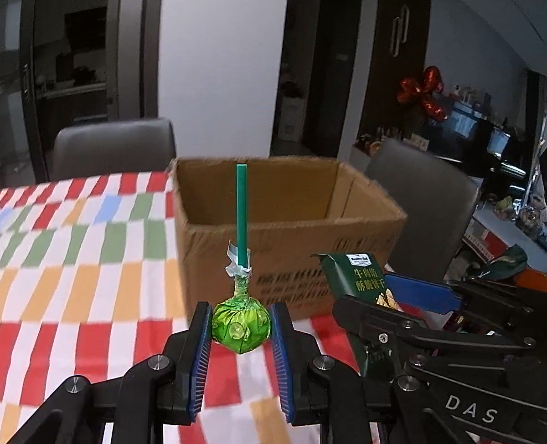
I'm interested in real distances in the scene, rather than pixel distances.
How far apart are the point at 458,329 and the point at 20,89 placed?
1.965m

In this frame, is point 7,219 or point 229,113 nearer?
point 7,219

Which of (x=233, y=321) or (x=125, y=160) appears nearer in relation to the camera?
(x=233, y=321)

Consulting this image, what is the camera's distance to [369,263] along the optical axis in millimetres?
173

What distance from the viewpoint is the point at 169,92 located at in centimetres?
118.1

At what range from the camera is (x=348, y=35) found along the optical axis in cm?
239.5

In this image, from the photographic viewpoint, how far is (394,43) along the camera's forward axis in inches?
77.07

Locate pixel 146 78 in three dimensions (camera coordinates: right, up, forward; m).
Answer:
(-0.576, 0.695, 1.105)

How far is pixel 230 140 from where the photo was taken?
142.6 centimetres

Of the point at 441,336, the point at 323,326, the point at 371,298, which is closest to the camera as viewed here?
the point at 441,336

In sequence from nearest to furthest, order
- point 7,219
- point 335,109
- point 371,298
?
point 371,298, point 7,219, point 335,109

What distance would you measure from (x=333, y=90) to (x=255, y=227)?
3.117 m

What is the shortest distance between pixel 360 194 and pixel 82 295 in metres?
0.390

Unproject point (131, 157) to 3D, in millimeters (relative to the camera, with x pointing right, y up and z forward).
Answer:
(-386, 184, 687)

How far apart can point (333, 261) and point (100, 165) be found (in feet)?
2.393

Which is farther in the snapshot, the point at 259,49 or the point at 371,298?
the point at 259,49

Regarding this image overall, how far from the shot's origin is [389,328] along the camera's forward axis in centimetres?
11.5

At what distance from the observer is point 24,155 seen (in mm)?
1132

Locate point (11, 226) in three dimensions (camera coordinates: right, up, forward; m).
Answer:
(-0.519, 0.002, 0.377)

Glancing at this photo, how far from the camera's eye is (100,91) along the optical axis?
8.335ft

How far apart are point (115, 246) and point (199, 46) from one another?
1.129 m

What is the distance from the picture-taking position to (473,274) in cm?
55.1

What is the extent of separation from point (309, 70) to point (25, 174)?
3261 millimetres
